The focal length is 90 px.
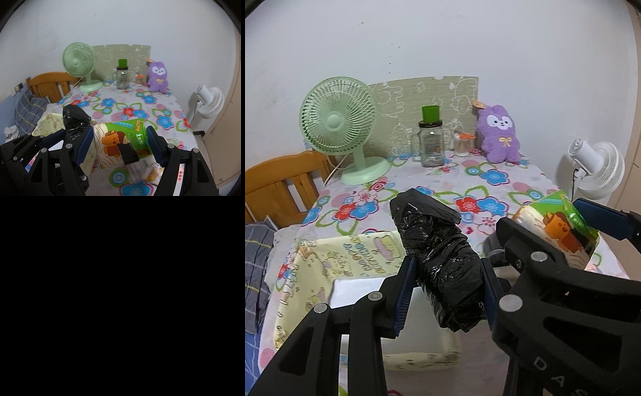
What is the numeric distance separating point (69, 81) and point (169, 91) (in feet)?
2.722

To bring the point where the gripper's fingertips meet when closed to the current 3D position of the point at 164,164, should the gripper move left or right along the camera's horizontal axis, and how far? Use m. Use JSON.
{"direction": "right", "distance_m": 0.035}

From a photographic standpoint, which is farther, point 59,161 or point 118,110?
point 118,110

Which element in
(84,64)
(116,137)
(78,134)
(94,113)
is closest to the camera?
(116,137)

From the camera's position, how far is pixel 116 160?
80 mm

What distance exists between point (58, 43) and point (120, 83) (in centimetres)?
66.8

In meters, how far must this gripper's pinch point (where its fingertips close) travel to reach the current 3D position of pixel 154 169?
0.150

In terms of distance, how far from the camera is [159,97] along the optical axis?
497 millimetres

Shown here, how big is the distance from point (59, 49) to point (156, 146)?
909mm

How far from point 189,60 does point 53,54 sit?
116.6cm

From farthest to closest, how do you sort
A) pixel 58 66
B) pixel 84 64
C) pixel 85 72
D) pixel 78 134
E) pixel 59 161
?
pixel 58 66 → pixel 85 72 → pixel 84 64 → pixel 78 134 → pixel 59 161

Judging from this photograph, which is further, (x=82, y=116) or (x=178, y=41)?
(x=178, y=41)

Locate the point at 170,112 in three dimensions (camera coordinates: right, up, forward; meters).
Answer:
(0.243, -0.042, 0.396)

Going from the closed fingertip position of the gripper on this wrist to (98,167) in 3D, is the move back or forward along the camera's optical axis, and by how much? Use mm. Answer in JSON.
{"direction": "forward", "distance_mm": 83}

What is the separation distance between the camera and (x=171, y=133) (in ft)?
0.974

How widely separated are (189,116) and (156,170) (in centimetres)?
92.5

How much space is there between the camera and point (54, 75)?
69.3cm

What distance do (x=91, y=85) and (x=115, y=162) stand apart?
0.591 m

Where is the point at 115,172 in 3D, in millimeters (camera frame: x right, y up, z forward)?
(-12, -188, 202)

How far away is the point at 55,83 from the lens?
0.754m

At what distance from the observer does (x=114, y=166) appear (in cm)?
7.8

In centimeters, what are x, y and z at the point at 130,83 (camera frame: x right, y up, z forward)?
(7.5, 14.4, 66.2)

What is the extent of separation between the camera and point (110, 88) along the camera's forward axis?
0.606m

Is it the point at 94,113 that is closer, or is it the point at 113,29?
the point at 94,113

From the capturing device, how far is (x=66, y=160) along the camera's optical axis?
5.4cm

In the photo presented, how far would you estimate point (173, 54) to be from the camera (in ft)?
1.700

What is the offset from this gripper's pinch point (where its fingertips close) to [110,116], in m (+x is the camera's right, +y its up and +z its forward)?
(-0.040, -0.020, 0.257)
